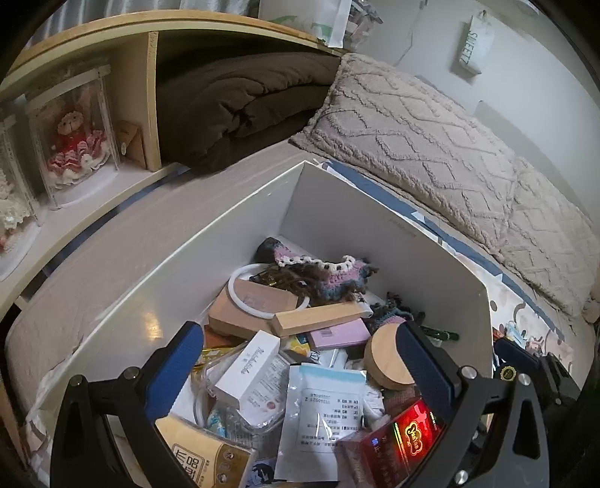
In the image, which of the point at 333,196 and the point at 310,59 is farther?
the point at 310,59

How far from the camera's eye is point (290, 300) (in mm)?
222

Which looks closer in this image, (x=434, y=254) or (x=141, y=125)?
(x=434, y=254)

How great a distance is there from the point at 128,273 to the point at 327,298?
0.239 m

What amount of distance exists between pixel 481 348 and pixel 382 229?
0.168 meters

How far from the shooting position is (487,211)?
472 millimetres

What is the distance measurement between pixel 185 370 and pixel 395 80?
2.376 feet

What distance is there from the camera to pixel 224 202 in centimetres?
34.5

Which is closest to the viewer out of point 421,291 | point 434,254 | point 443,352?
point 443,352

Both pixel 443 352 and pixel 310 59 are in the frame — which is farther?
pixel 310 59

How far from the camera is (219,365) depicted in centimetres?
15.1

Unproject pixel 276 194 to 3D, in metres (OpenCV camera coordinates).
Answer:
(-0.020, -0.061, 0.216)

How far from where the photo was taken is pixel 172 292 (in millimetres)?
137

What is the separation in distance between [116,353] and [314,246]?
240mm

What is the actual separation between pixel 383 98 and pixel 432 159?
0.673 feet

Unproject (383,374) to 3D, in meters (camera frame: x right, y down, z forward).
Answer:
(0.072, 0.098, 0.168)

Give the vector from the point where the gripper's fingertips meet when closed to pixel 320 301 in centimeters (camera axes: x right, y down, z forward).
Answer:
(2.2, 0.8, 9.4)

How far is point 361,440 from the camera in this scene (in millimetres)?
106

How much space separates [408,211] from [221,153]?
1.259 ft

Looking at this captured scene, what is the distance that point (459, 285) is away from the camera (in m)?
0.222

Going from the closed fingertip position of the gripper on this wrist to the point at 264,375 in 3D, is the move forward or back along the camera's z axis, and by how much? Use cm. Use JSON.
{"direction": "forward", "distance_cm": 3.5}

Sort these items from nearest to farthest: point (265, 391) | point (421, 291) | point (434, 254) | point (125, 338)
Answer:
point (125, 338)
point (265, 391)
point (434, 254)
point (421, 291)

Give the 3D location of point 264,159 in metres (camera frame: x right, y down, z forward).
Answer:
(-0.071, -0.210, 0.457)

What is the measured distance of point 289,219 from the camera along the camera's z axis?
0.921ft

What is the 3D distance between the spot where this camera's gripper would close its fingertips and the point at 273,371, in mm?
72

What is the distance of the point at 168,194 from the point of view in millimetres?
332

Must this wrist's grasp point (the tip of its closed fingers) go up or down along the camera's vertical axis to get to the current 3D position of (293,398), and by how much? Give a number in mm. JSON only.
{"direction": "down", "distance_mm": 66}
